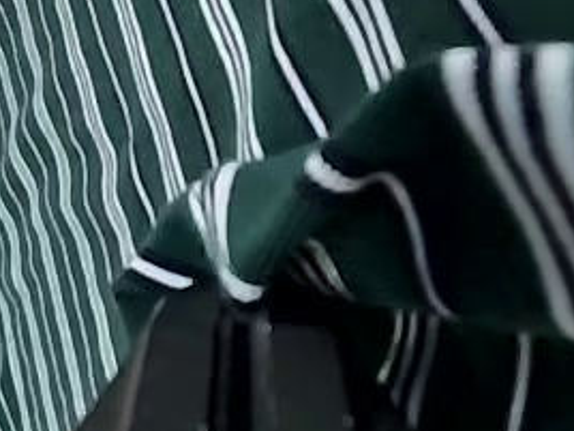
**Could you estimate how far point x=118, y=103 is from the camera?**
188 millimeters

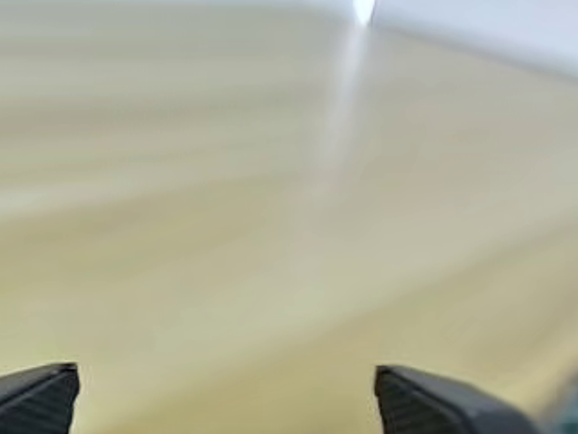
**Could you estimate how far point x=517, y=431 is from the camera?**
69 millimeters

